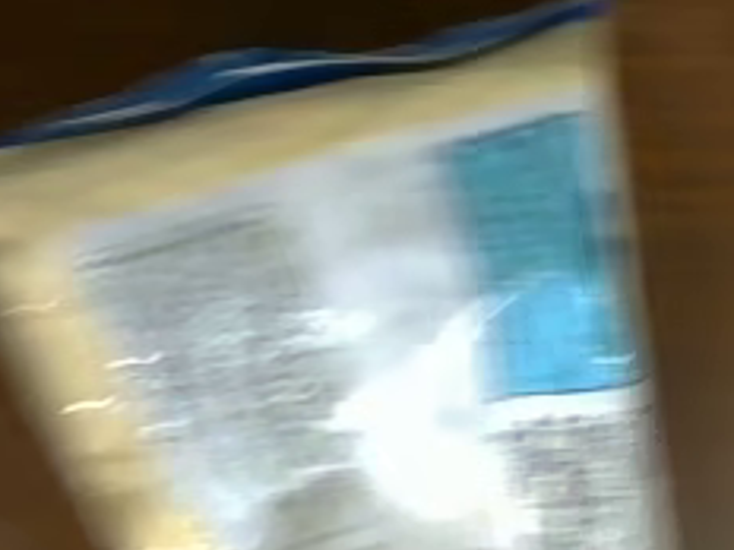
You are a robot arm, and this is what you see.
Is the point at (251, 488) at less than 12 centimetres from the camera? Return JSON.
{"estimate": false}
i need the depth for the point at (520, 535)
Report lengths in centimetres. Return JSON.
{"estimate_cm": 21.3}
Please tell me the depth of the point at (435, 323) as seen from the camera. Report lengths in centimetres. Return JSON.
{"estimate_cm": 19.9}
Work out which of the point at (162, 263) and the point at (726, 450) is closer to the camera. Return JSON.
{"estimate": "point at (162, 263)"}
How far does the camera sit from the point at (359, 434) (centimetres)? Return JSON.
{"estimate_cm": 20.5}
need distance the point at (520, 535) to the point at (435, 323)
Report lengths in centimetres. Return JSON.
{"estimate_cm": 5.1}
